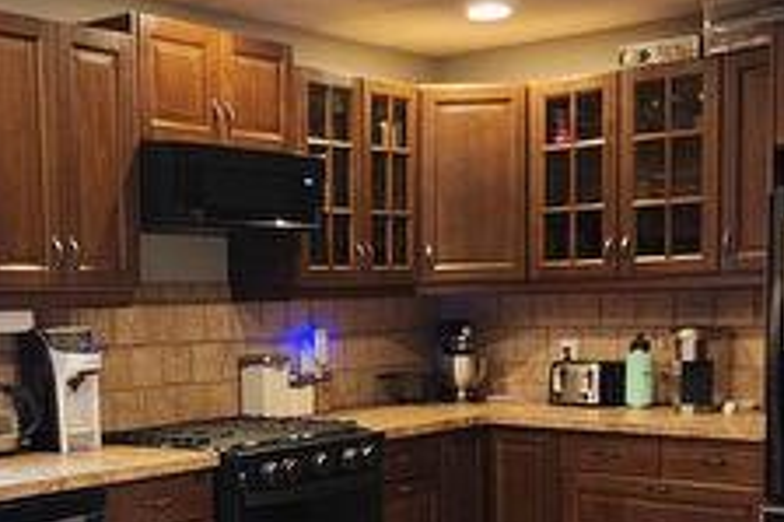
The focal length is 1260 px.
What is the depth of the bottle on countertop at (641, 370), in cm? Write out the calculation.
Endpoints: (639, 332), (640, 409)
True size ≈ 30.5 cm
Apparent size = √((640 − 639)² + (409 − 332)²) = 77 px
Distance = focal length × true size / apparent size = 1260 × 30.5 / 77 = 499.1 cm
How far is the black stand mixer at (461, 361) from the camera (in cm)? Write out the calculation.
Endpoints: (460, 320), (463, 401)
True size ≈ 36.1 cm
Apparent size = √((463 − 460)² + (401 − 320)²) = 81 px
Distance = focal length × true size / apparent size = 1260 × 36.1 / 81 = 561.6 cm
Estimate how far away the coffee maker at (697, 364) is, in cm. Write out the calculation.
Endpoints: (691, 326), (696, 412)
True size ≈ 33.3 cm
Apparent size = √((696 − 691)² + (412 − 326)²) = 86 px
Distance = focal length × true size / apparent size = 1260 × 33.3 / 86 = 487.9 cm
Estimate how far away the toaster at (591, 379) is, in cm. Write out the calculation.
Endpoints: (548, 381), (625, 384)
True size ≈ 31.4 cm
Apparent size = √((625 − 548)² + (384 − 381)²) = 77 px
Distance = focal length × true size / apparent size = 1260 × 31.4 / 77 = 513.8 cm
